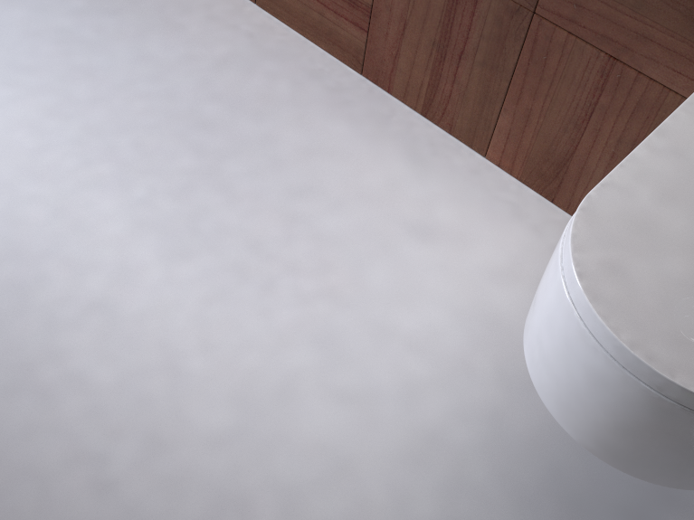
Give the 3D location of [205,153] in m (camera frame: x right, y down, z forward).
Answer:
(-0.26, -0.20, 1.46)

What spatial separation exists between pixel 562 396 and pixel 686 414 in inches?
5.8

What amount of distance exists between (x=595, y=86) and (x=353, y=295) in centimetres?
50

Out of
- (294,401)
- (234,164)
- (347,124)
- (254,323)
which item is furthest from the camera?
(347,124)

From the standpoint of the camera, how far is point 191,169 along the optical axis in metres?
1.43

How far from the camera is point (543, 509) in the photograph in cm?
111

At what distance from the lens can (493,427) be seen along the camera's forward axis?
1177 millimetres

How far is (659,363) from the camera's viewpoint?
74 cm

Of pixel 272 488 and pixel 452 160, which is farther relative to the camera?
pixel 452 160

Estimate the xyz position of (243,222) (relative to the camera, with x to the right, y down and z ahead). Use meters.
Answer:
(-0.18, -0.06, 1.37)

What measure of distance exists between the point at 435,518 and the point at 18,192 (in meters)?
0.87

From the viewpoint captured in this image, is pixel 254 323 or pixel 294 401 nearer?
pixel 294 401

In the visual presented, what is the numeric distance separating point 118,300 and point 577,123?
797 millimetres

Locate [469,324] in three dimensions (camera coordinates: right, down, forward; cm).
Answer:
(19, 10, 129)

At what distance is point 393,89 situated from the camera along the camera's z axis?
160cm

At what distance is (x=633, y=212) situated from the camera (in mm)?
862

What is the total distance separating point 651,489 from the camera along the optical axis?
3.76 ft

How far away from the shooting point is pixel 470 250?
54.5 inches

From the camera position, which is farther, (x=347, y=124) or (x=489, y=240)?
(x=347, y=124)

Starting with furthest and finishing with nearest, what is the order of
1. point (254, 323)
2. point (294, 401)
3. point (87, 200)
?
point (87, 200) → point (254, 323) → point (294, 401)

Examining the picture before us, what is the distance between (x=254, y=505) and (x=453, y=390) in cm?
34

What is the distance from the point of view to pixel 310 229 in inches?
54.2

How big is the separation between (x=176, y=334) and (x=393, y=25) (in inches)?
28.1
